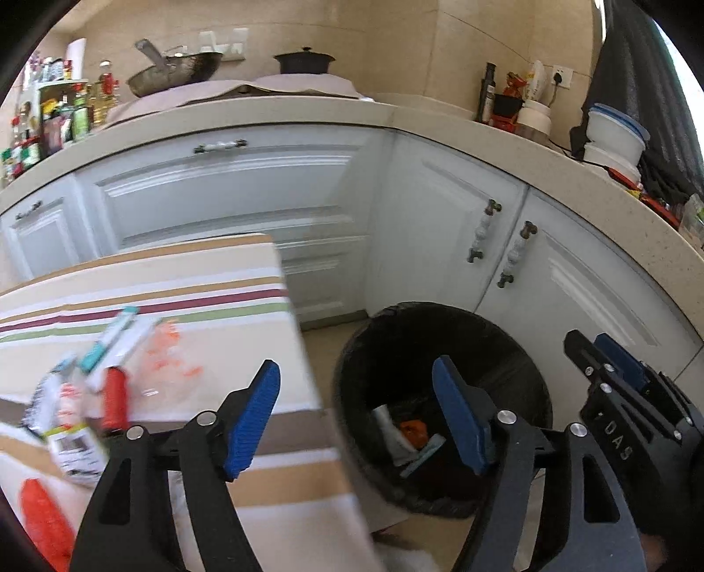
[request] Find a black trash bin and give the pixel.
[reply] [519, 352]
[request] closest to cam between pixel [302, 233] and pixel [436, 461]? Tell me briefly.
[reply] Pixel [436, 461], I think.
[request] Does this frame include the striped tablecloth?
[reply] yes
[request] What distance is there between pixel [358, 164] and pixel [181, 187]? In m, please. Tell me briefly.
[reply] It's about 0.431 m.
